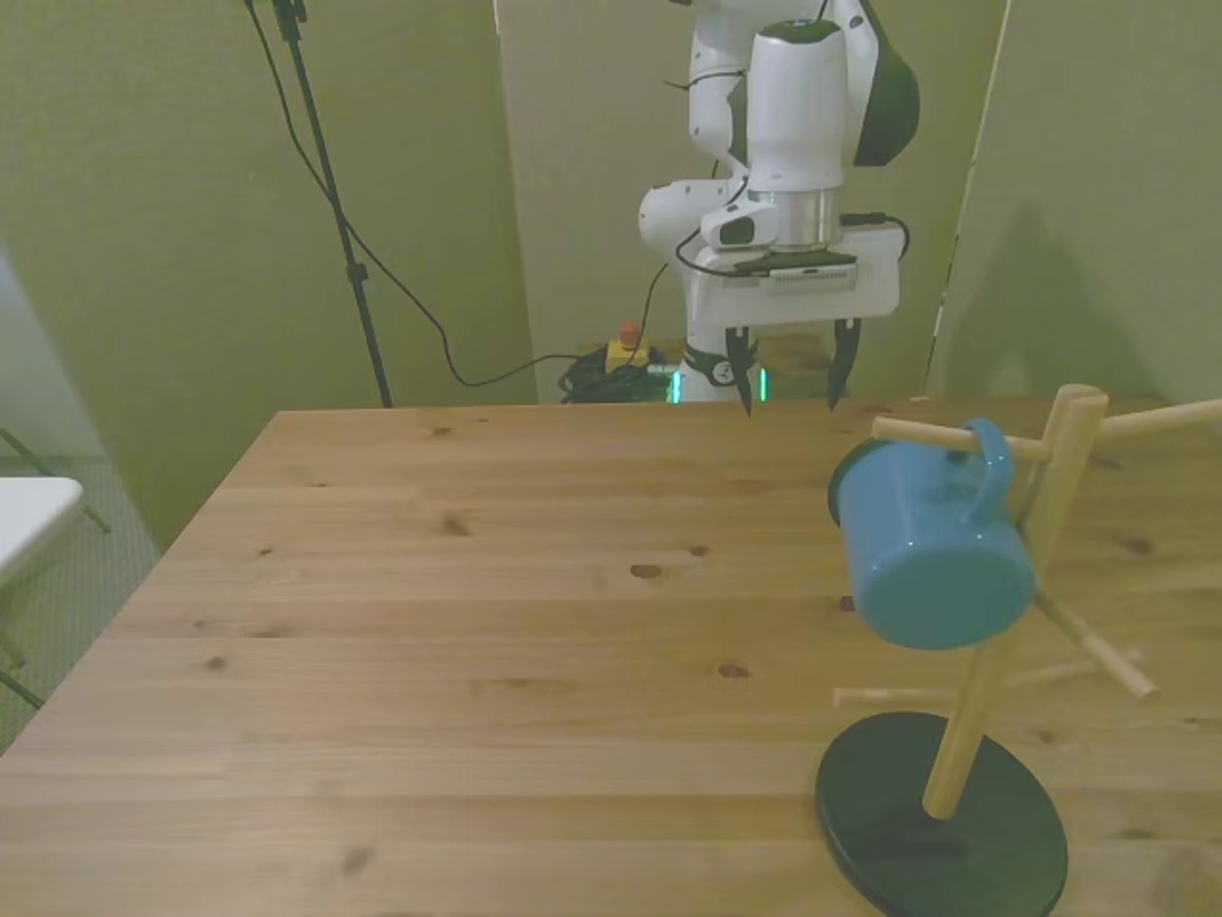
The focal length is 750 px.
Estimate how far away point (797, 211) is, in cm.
65.7
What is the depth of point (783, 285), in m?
0.712
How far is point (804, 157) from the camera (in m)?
0.639
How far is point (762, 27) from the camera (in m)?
0.835
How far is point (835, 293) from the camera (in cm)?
71.5
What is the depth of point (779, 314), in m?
0.724
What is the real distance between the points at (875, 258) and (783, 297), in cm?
8.9
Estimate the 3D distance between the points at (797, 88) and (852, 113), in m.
0.109
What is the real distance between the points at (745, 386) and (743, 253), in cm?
13.9
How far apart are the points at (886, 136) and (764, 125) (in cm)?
14.4
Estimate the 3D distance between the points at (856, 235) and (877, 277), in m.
0.044
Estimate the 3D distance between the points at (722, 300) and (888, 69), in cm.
25.7
